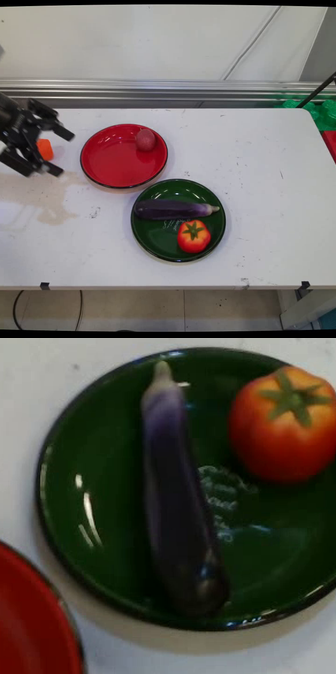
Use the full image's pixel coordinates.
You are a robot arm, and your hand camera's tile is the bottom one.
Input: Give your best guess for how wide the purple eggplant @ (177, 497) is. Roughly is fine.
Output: Maybe 36 mm.
